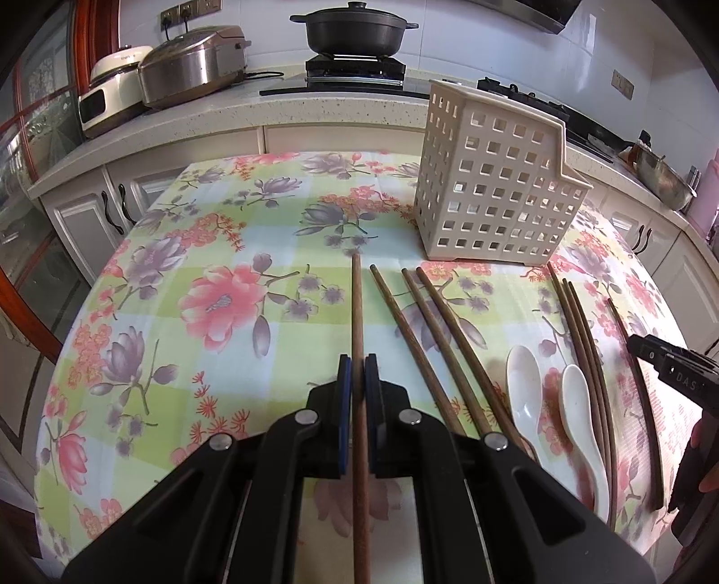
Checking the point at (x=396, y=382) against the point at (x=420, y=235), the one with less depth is the point at (x=396, y=382).
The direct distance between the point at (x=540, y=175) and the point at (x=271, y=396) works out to 24.8cm.
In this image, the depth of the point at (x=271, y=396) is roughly 15.6cm.
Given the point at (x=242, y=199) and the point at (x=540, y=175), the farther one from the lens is the point at (x=242, y=199).
